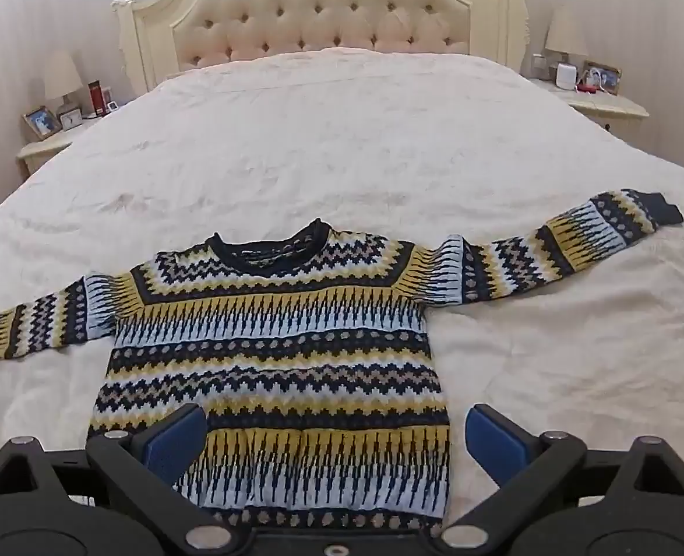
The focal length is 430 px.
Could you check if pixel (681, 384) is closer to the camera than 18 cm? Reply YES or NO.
NO
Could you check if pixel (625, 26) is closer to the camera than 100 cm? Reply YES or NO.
NO
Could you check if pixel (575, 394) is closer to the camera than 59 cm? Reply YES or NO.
YES
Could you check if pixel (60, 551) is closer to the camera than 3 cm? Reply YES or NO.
NO
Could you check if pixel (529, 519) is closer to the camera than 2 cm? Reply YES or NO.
NO
